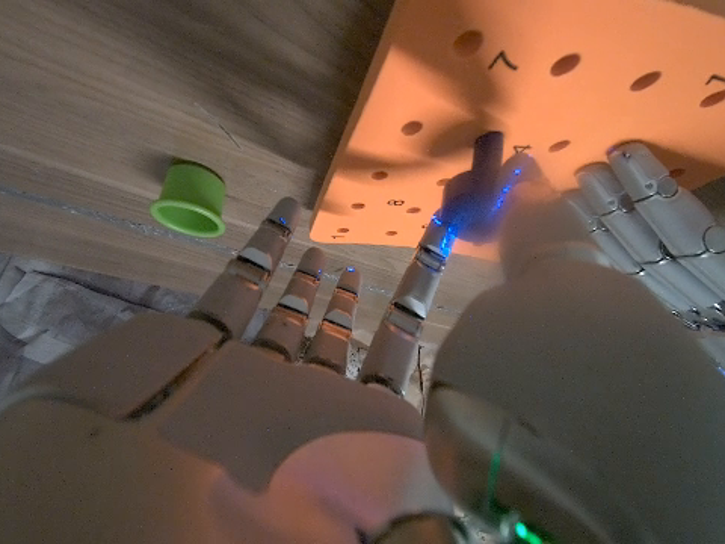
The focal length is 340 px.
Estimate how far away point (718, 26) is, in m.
0.119
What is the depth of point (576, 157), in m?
0.183
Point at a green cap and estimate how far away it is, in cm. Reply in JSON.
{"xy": [194, 197], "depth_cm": 22.6}
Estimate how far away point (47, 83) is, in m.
0.182
